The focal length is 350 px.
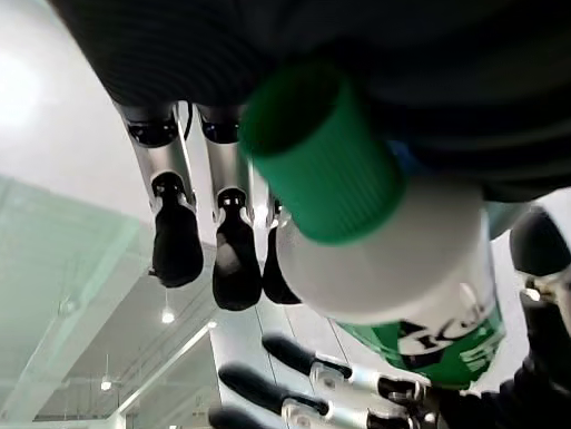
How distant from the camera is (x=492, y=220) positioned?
0.118 metres

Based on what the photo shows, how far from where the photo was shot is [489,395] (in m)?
0.167

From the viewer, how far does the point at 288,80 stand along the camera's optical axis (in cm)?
6.4

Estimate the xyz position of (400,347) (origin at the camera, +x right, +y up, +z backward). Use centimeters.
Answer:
(3.6, -4.2, -10.8)

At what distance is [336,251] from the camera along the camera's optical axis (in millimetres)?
78

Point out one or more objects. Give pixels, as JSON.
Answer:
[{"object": "green cap", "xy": [325, 153]}]

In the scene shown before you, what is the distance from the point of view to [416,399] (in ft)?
0.545

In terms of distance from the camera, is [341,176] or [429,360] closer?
[341,176]

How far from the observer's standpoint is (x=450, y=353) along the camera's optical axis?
118 mm

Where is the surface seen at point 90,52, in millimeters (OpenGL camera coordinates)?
(-37, 30, -69)

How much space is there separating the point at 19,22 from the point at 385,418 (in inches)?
43.51

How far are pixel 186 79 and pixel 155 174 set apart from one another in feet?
0.210

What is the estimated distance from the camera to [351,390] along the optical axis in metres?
0.179

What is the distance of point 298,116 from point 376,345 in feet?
0.267

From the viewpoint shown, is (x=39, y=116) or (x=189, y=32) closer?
(x=189, y=32)

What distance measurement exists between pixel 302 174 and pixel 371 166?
0.013 meters

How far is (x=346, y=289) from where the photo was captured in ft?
0.252

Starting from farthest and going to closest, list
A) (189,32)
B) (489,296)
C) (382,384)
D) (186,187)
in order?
(382,384) → (186,187) → (489,296) → (189,32)
